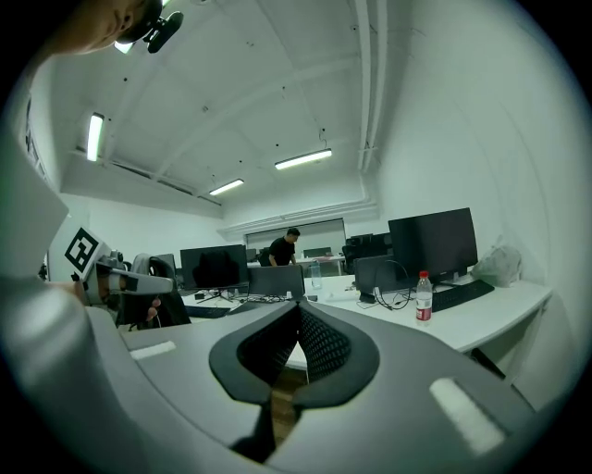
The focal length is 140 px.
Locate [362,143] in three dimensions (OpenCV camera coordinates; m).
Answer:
(1.225, -1.688, 2.182)

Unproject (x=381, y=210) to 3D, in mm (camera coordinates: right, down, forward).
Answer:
(2212, -593, 3257)

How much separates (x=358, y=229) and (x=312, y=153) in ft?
8.00

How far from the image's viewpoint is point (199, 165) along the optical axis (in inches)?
118.03

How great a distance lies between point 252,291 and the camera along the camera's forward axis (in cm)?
111.9

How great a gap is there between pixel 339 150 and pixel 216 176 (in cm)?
354.4

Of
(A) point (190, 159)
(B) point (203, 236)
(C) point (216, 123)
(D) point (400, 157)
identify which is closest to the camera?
(D) point (400, 157)

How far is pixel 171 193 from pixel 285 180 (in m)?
3.58

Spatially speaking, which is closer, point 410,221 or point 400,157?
point 410,221

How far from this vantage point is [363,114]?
1517mm

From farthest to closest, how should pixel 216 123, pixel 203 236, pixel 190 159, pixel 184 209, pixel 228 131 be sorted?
pixel 203 236
pixel 184 209
pixel 190 159
pixel 228 131
pixel 216 123

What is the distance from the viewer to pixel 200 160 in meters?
2.84

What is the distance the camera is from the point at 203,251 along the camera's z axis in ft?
3.46

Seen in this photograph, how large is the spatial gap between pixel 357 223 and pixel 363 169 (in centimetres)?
148.5

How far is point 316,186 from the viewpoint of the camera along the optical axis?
3825 millimetres

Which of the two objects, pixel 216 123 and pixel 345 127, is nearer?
pixel 216 123

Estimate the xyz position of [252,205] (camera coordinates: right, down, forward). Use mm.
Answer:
(-1539, -951, 4630)

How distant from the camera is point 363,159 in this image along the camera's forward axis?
9.372 feet

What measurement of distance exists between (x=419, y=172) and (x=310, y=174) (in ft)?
9.79

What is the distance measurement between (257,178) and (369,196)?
130.70 inches

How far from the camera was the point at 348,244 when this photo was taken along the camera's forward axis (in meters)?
3.00

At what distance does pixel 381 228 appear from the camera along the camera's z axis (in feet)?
11.36

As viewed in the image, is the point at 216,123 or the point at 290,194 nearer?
the point at 216,123
